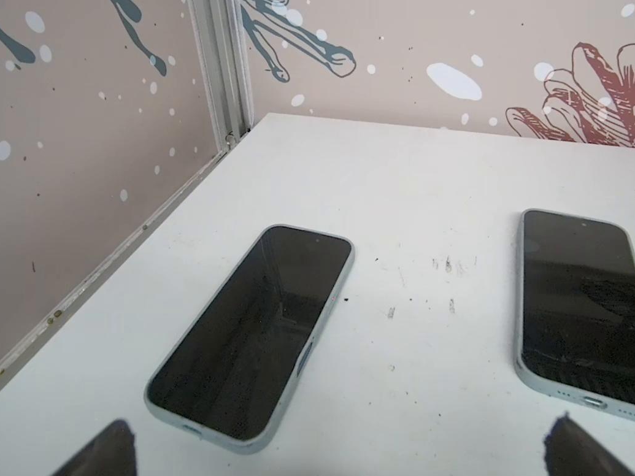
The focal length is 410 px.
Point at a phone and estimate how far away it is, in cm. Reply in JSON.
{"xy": [223, 383], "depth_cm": 22.4}
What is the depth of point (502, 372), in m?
0.230
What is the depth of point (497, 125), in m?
0.470
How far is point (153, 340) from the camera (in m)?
0.255
